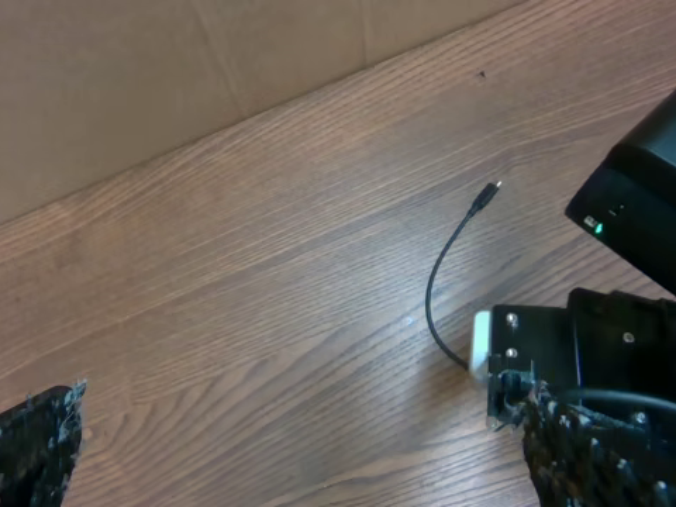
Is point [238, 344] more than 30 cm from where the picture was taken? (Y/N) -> Y.
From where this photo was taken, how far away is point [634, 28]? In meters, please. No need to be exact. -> About 0.50 m.
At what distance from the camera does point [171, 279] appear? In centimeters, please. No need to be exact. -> About 47 cm.
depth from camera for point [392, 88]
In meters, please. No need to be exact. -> About 0.50 m.
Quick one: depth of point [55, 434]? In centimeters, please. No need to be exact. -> About 8 cm.
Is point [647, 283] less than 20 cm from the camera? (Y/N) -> N.
